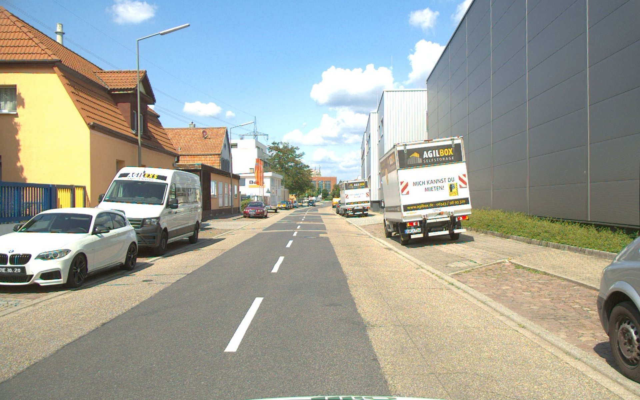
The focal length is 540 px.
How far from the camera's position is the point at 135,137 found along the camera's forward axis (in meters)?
24.3

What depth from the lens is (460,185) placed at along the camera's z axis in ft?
57.1

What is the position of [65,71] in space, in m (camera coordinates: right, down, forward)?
(-9.81, -4.52, 20.33)

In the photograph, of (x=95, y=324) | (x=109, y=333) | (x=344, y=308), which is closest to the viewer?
(x=109, y=333)

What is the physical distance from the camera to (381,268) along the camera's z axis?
12.8 meters

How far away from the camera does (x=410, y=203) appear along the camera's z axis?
1732 cm

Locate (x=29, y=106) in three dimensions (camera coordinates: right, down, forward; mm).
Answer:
(-10792, -3131, 19671)

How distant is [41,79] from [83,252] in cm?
1169

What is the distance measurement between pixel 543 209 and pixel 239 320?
1449cm

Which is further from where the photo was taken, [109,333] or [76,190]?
[76,190]

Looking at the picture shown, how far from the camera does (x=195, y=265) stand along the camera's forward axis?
13.1 metres

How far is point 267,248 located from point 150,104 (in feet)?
44.5

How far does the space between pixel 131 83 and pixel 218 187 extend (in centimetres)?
2401

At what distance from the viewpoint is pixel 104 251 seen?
11.1 metres

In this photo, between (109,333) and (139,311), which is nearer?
(109,333)

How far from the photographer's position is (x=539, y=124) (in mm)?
18575

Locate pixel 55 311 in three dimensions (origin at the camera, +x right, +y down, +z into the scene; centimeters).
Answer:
(-392, 159, 782)

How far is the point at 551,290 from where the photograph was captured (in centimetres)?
894

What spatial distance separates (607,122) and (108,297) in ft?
40.5

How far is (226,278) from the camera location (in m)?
10.8

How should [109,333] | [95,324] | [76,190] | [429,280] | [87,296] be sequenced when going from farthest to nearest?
[76,190], [429,280], [87,296], [95,324], [109,333]

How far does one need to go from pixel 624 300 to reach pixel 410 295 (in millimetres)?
4134

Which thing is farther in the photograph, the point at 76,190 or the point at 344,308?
the point at 76,190
